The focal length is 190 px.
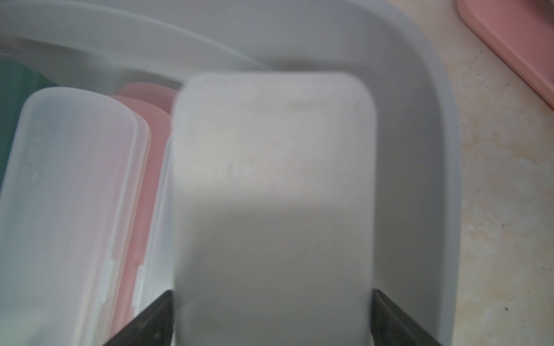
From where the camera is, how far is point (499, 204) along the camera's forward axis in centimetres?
18.6

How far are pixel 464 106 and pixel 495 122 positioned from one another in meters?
0.034

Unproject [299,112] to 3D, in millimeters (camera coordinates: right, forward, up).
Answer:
(10, 75, 25)

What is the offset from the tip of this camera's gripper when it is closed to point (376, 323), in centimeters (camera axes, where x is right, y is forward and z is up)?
(4.4, -1.2, -0.6)

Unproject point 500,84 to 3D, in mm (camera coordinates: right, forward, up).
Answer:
(226, 192, 91)

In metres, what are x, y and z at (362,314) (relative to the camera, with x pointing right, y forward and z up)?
(0.037, 0.080, -0.051)

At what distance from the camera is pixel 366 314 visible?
8.0 cm

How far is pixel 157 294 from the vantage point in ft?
0.462

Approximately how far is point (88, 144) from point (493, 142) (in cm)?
34.2

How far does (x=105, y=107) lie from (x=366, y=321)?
18.7 centimetres

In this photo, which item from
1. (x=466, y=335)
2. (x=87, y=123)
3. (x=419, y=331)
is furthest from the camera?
(x=466, y=335)

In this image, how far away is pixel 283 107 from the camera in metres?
0.075

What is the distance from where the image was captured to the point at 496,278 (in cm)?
18.2

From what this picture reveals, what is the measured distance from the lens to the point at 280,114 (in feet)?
0.246

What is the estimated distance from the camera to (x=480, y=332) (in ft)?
0.587

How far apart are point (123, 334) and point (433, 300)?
139 mm

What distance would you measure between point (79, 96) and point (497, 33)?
363 mm

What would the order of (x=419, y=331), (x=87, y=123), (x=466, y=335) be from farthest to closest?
1. (x=466, y=335)
2. (x=87, y=123)
3. (x=419, y=331)

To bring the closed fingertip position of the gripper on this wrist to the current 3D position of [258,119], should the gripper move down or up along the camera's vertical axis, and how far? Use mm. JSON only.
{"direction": "up", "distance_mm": 73}

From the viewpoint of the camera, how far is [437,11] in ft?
0.640

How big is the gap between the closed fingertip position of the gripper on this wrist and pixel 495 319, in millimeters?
233

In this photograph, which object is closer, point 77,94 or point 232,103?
point 232,103

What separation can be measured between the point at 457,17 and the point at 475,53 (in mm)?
38

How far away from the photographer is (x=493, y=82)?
0.193 meters

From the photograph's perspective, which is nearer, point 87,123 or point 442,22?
point 87,123

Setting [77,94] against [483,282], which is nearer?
[77,94]

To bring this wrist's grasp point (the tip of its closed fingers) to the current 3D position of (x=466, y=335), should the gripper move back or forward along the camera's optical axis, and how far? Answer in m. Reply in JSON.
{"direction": "forward", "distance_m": 0.084}
